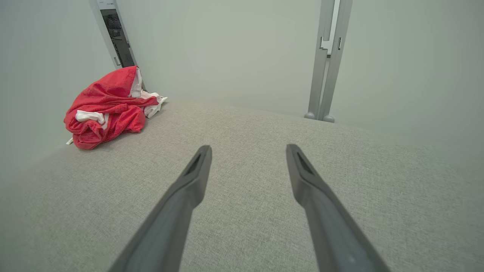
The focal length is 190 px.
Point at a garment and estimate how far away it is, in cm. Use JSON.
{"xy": [107, 107], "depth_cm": 38.3}
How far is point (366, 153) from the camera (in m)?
0.305
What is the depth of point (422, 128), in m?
0.561
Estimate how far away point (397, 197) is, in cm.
22.7
